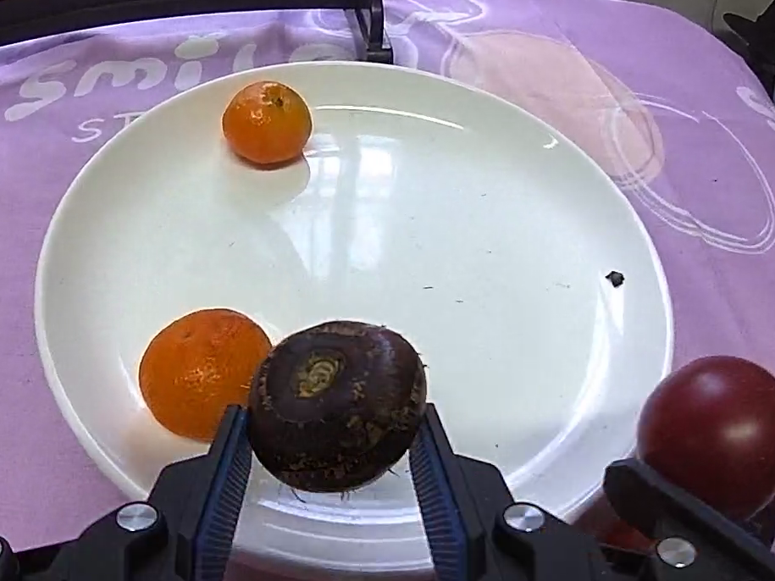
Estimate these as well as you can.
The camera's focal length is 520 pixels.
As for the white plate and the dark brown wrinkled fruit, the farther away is the white plate.
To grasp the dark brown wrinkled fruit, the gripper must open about 3.9 cm.
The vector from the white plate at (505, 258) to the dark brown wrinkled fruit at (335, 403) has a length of 15.0 cm.
